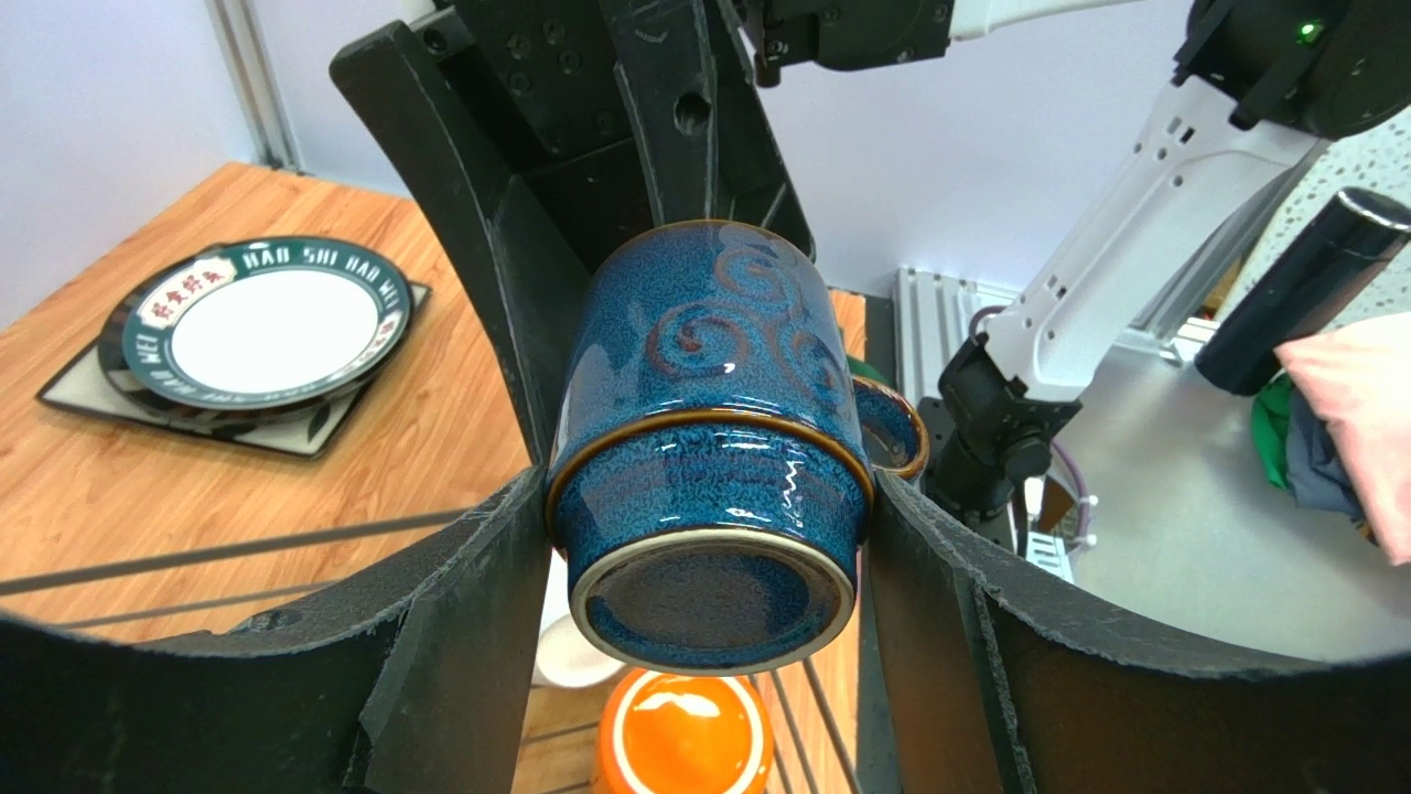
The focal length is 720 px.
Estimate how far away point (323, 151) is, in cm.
82.1
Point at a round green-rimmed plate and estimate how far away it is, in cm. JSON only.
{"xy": [261, 326], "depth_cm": 58.2}
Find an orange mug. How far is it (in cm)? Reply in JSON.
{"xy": [684, 729], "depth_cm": 33.4}
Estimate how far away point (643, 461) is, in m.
0.116
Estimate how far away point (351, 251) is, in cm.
63.4
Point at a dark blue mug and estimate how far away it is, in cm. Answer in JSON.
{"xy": [708, 503], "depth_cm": 11.1}
